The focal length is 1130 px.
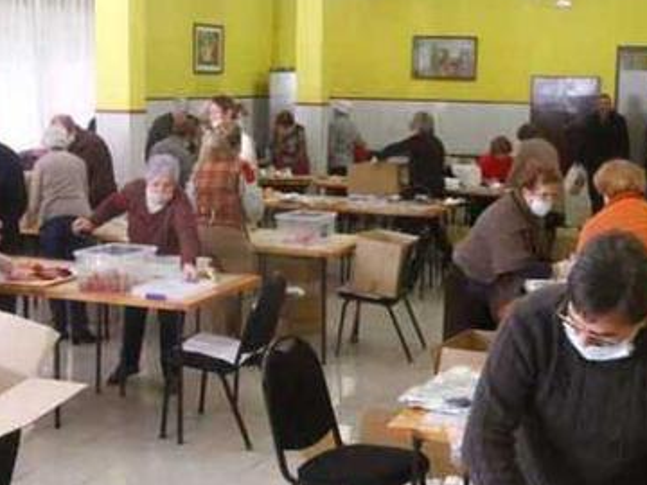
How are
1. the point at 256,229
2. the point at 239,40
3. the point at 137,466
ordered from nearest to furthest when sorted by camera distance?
the point at 137,466 < the point at 256,229 < the point at 239,40

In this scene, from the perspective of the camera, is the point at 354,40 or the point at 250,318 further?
the point at 354,40

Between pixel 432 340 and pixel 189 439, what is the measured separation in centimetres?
263

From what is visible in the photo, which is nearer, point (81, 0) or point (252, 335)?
point (252, 335)

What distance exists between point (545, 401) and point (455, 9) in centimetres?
1294

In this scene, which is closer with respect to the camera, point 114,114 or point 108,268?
point 108,268

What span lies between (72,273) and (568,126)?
8.27 m

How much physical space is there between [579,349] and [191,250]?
148 inches

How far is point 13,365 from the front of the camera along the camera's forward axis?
3.46 m

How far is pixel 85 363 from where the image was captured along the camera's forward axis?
6.78 metres

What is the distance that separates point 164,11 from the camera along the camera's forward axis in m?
13.3

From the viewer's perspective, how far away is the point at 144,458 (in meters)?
5.19

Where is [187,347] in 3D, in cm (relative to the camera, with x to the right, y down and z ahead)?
(-66, 51, 550)

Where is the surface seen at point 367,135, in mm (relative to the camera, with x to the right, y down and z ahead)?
(597, -1445, 15300)

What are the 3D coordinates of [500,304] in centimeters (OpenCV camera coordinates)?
(82, 29, 520)

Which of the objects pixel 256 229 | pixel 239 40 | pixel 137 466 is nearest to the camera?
pixel 137 466

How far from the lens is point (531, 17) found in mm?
14362

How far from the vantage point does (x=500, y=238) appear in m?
5.09

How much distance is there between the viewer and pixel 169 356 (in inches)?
219

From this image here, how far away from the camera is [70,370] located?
6.61 metres

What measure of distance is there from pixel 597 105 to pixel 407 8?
10.8 feet

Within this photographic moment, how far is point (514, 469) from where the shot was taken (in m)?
2.26

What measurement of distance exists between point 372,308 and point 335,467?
4.85m
